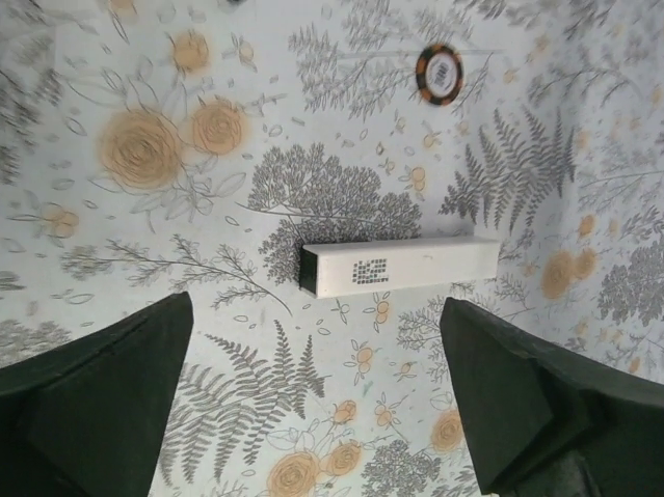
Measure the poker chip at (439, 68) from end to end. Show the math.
True size ≈ 3.9 cm
Edges: (439, 44), (439, 105)
Size in the image = 105 - 44 = 61 px
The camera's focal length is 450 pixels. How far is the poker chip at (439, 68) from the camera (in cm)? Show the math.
Depth = focal length · true size / size in the image = 450 · 3.9 / 61 = 28.8 cm
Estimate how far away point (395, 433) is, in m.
0.352
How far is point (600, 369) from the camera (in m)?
0.089
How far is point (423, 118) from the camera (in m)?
0.302
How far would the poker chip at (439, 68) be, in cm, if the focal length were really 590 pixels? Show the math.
Depth = focal length · true size / size in the image = 590 · 3.9 / 61 = 37.7 cm
